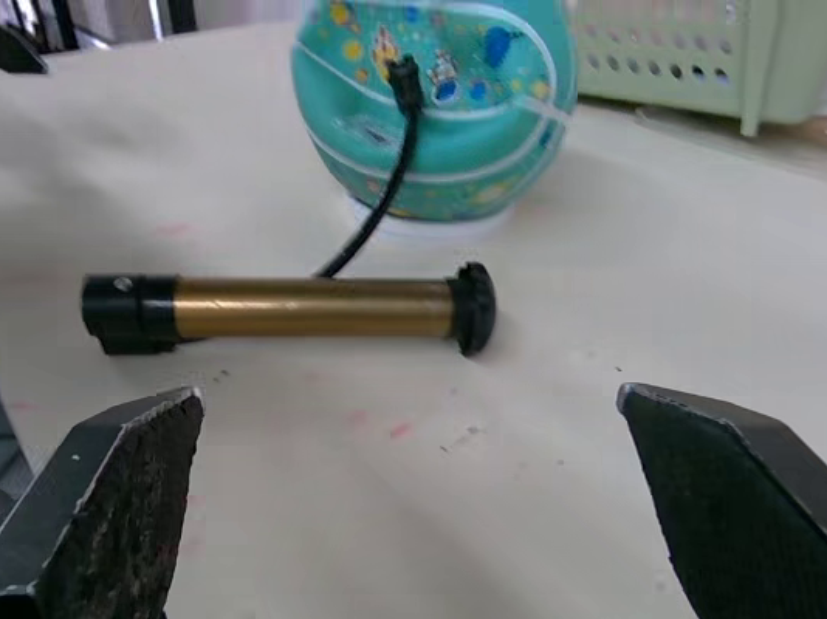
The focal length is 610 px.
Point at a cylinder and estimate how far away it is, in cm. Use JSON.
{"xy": [135, 313], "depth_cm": 26.8}
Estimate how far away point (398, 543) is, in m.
0.222
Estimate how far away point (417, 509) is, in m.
0.233
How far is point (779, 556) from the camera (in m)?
0.065
